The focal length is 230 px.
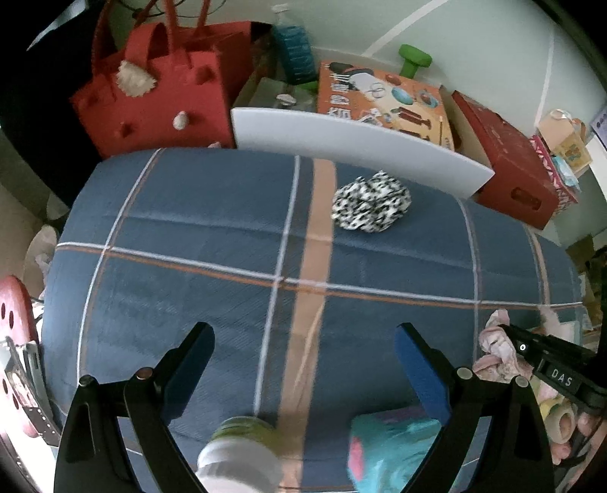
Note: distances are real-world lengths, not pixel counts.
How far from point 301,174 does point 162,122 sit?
23.5cm

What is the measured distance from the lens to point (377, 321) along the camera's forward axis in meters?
0.21

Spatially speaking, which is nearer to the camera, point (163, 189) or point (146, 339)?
point (146, 339)

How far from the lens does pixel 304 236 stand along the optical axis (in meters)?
0.23

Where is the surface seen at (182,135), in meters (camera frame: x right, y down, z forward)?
(-0.182, -0.190, 0.283)

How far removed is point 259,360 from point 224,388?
4.2 centimetres

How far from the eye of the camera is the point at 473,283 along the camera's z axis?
23.1 cm

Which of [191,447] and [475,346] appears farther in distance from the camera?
[475,346]

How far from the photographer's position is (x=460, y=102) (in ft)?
1.17

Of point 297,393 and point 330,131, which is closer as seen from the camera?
point 297,393

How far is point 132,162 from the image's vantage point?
24.5 centimetres

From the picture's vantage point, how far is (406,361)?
9.4cm

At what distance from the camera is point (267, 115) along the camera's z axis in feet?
0.82

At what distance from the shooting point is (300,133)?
270 mm

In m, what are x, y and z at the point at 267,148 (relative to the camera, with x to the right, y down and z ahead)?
(-0.049, -0.156, 0.297)

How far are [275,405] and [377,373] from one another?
9.6cm

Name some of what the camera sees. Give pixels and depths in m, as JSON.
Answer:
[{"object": "white board", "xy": [342, 142], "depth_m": 0.275}, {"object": "spotted scrunchie", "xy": [372, 207], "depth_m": 0.217}, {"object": "plaid cloth", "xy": [190, 212], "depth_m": 0.223}]

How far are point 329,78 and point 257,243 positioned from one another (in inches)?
11.98
